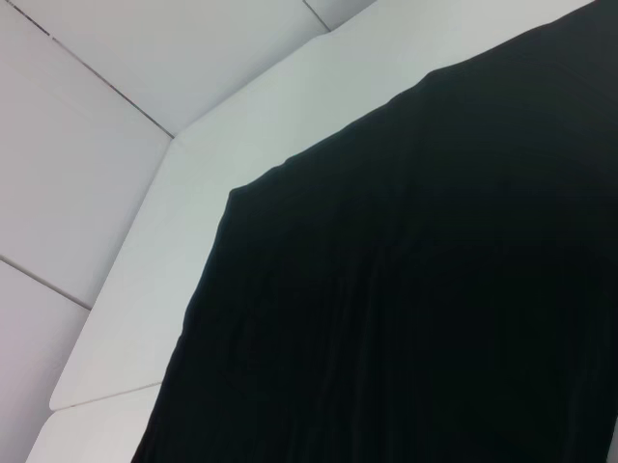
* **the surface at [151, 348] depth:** 28.9 inches.
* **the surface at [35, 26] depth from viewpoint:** 40.4 inches.
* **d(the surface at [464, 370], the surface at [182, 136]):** 35.0 inches.
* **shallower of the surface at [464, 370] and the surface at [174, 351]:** The surface at [464, 370].
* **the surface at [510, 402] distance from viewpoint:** 14.2 inches.
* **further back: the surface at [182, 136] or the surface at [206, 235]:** The surface at [182, 136].
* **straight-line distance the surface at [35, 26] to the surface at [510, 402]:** 39.9 inches.
